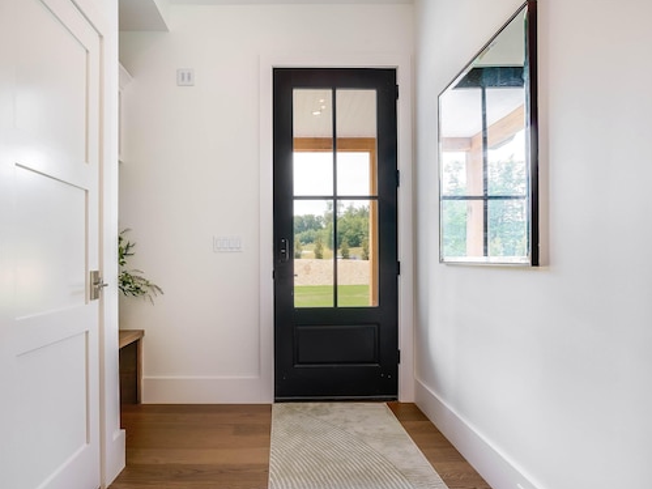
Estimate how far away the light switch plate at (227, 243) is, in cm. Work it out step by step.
Opposite edges: (212, 244), (241, 244)
Physical size ≈ 19.5 cm
Size in the image = 241 − 212 = 29 px
Focal length ≈ 420 px
Distance from the camera = focal length × physical size / size in the image = 420 × 19.5 / 29 = 282.4 cm
